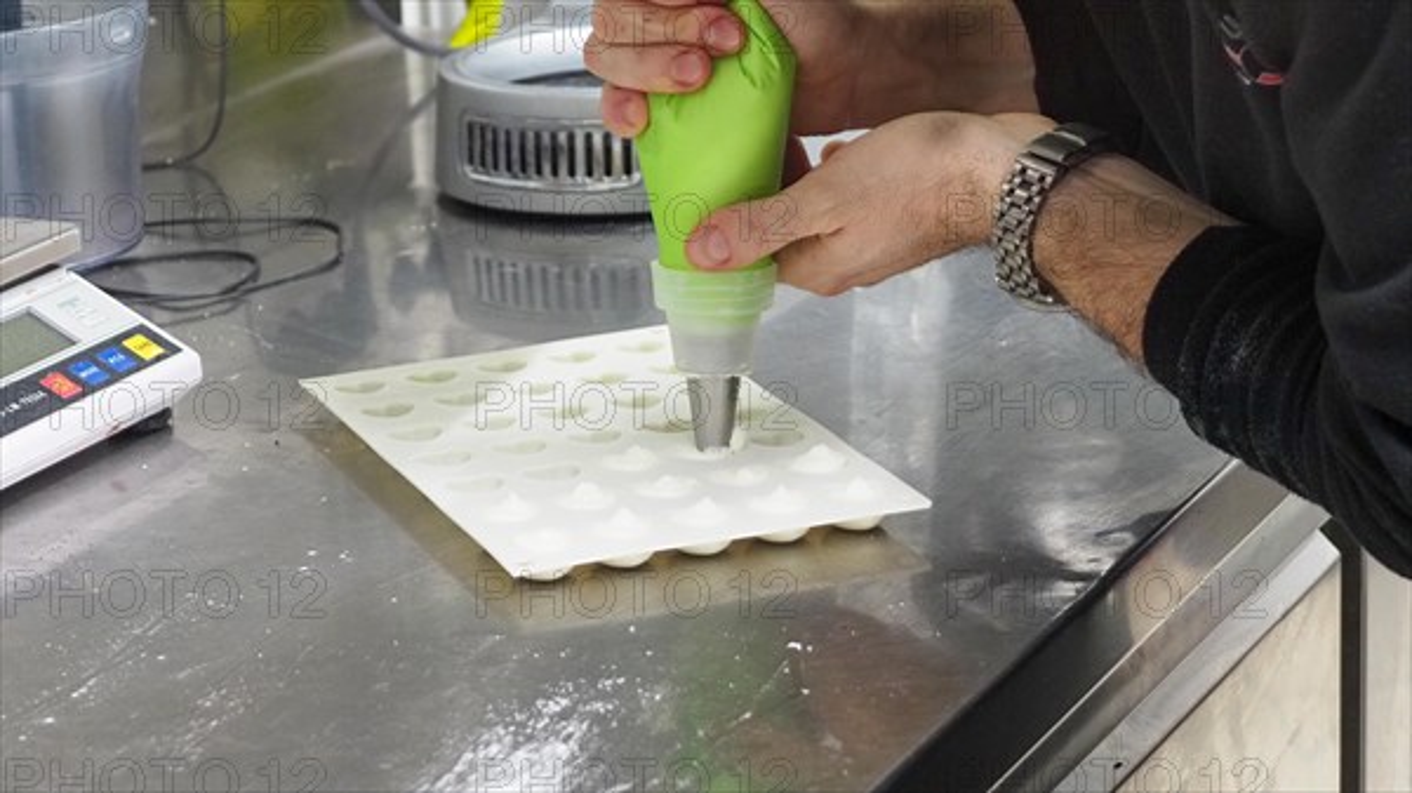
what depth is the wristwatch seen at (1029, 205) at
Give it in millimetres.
1339 mm

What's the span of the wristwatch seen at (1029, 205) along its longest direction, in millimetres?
69 mm

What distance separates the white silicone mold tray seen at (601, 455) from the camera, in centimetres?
137.6 cm

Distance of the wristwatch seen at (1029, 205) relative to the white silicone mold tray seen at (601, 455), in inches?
7.9 in

